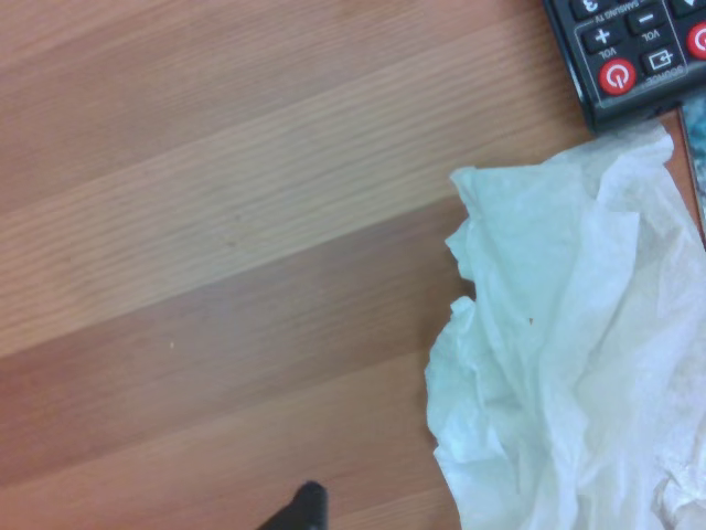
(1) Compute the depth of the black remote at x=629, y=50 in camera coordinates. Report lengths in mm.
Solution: 189 millimeters
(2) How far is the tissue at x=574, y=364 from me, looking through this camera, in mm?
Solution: 193 millimeters
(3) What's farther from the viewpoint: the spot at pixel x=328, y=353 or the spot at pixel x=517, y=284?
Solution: The spot at pixel x=328, y=353
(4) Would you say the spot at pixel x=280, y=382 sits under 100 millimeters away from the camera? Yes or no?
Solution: No
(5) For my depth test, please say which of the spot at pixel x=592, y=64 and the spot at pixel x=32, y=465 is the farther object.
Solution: The spot at pixel x=32, y=465
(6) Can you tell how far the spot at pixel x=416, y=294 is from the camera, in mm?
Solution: 222 millimeters
